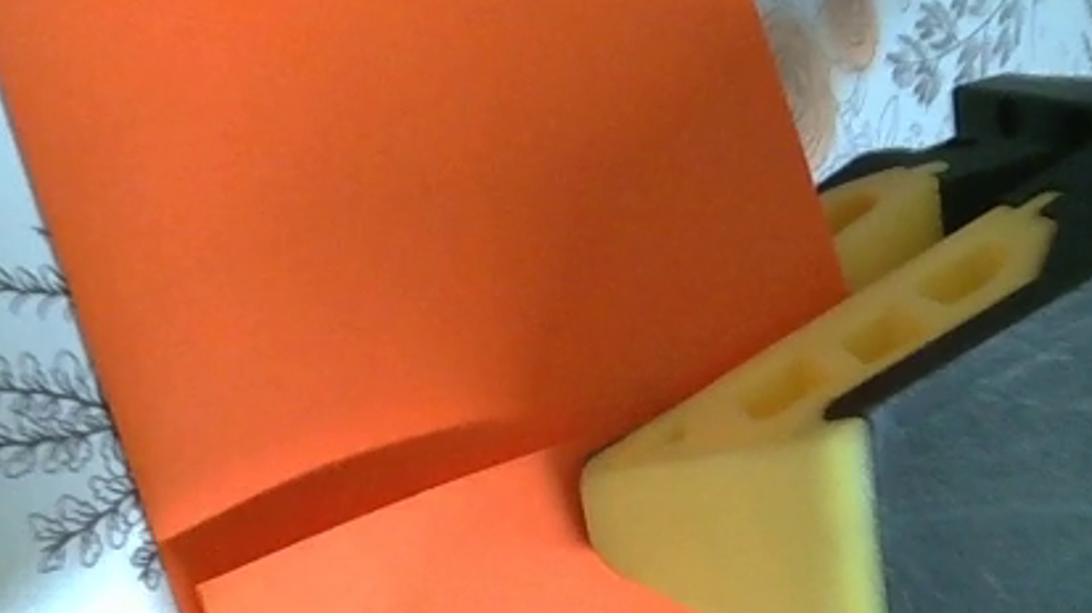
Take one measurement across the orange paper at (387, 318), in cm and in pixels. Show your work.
Actual size ≈ 9.9 cm
Endpoints: (115, 408), (809, 180)
Apparent size = √((809 - 115)² + (408 - 180)²) = 730 px
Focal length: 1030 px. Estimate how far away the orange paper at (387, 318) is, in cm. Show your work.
Depth = focal length × actual size / apparent size = 1030 × 9.9 / 730 = 14.0 cm
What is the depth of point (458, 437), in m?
0.141
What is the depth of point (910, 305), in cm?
11.8
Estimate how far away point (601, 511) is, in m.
0.137
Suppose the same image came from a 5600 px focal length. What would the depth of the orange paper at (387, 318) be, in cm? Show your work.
Depth = focal length × actual size / apparent size = 5600 × 9.9 / 730 = 75.9 cm
